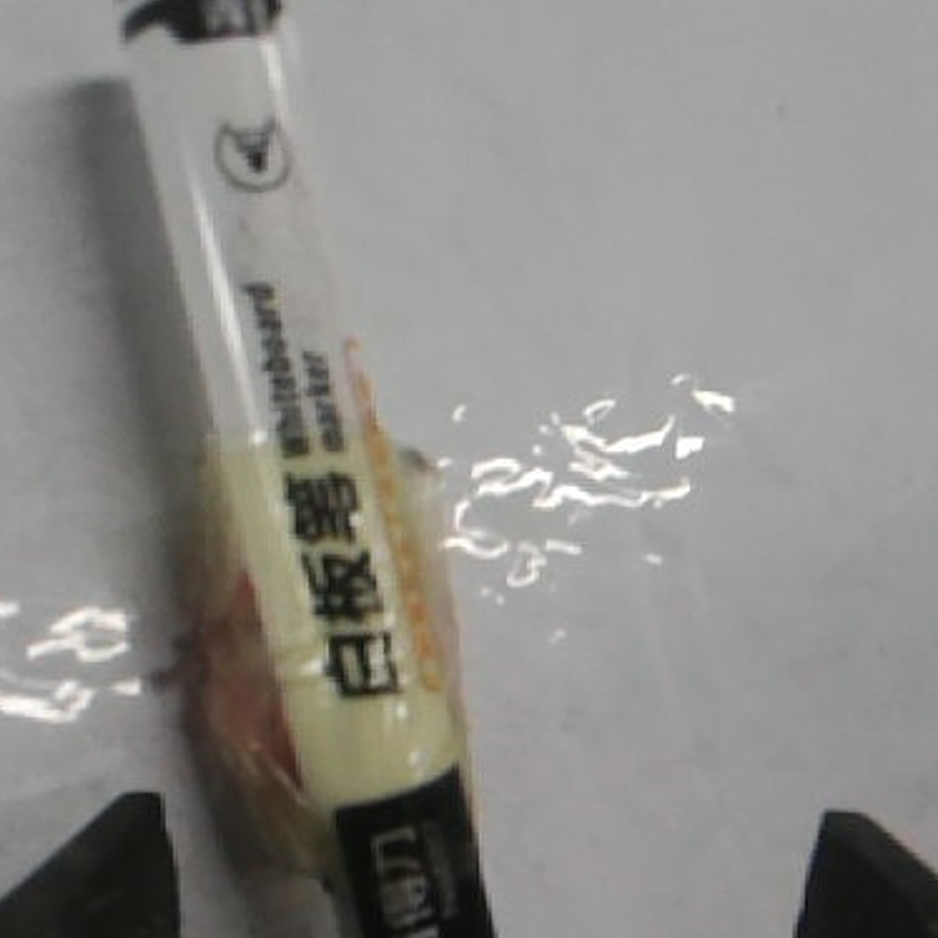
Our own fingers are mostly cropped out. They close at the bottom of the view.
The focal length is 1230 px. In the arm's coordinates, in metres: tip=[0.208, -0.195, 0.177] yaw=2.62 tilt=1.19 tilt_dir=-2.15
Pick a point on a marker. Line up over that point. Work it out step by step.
Marker: at (324, 568)
Going straight down, the gripper lands at: (475, 917)
Offset right in the picture ≈ -0.019 m
Offset up in the picture ≈ 0.020 m
Picture right, in the arm's axes = (cos(yaw), sin(yaw)) = (cos(2.62), sin(2.62)) = (-0.867, 0.498)
Picture up, in the arm's axes = (-sin(yaw), cos(yaw)) = (-0.498, -0.867)
Move = offset right * picture right + offset up * picture up = -0.019 * (-0.867, 0.498) + 0.020 * (-0.498, -0.867) = (0.007, -0.027) m
New position = tip + move = (0.208, -0.195) + (0.007, -0.027) = (0.215, -0.222) m
Length of the move = sqrt(0.007^2 + (-0.027)^2) = 0.028 m
Lined up before moving (within 0.02 m)? 0.028 >= 0.02, so no
